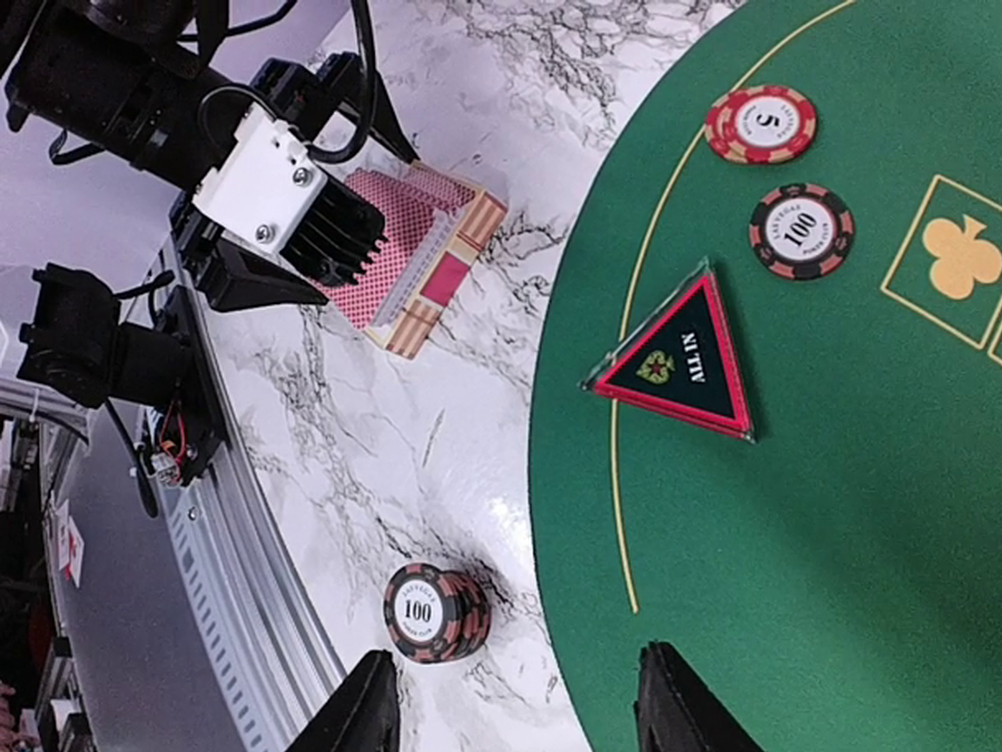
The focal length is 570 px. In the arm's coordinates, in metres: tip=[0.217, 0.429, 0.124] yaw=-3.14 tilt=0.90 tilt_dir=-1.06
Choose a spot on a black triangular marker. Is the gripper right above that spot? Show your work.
Black triangular marker: pixel (683, 352)
Where the gripper would land: (680, 614)
Offset right in the picture ≈ 0.009 m
Offset up in the picture ≈ 0.094 m
Picture right, in the arm's axes = (cos(yaw), sin(yaw)) = (cos(-3.14), sin(-3.14)) = (-1.000, -0.002)
Picture up, in the arm's axes = (-sin(yaw), cos(yaw)) = (0.002, -1.000)
Move = offset right × picture right + offset up × picture up = 0.009 × (-1.000, -0.002) + 0.094 × (0.002, -1.000) = (-0.009, -0.094) m
Target = tip + move = (0.217, 0.429) + (-0.009, -0.094) = (0.208, 0.335) m
Length of the move = √((-0.009)² + (-0.094)²) = 0.094 m
Lined up (within 0.02 m)? 0.094 ≥ 0.02, so no
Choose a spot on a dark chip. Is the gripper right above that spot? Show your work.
Dark chip: pixel (802, 231)
Where the gripper would land: (680, 614)
Offset right in the picture ≈ 0.062 m
Offset up in the picture ≈ 0.132 m
Picture right, in the arm's axes = (cos(yaw), sin(yaw)) = (cos(-3.14), sin(-3.14)) = (-1.000, -0.002)
Picture up, in the arm's axes = (-sin(yaw), cos(yaw)) = (0.002, -1.000)
Move = offset right × picture right + offset up × picture up = 0.062 × (-1.000, -0.002) + 0.132 × (0.002, -1.000) = (-0.062, -0.132) m
Target = tip + move = (0.217, 0.429) + (-0.062, -0.132) = (0.155, 0.297) m
Length of the move = √((-0.062)² + (-0.132)²) = 0.146 m
Lined up (within 0.02 m)? 0.146 ≥ 0.02, so no
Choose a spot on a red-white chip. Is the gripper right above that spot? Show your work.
Red-white chip: pixel (760, 124)
Where the gripper would land: (680, 614)
Offset right in the picture ≈ 0.058 m
Offset up in the picture ≈ 0.183 m
Picture right, in the arm's axes = (cos(yaw), sin(yaw)) = (cos(-3.14), sin(-3.14)) = (-1.000, -0.002)
Picture up, in the arm's axes = (-sin(yaw), cos(yaw)) = (0.002, -1.000)
Move = offset right × picture right + offset up × picture up = 0.058 × (-1.000, -0.002) + 0.183 × (0.002, -1.000) = (-0.058, -0.183) m
Target = tip + move = (0.217, 0.429) + (-0.058, -0.183) = (0.159, 0.246) m
Length of the move = √((-0.058)² + (-0.183)²) = 0.192 m
Lined up (within 0.02 m)? 0.192 ≥ 0.02, so no
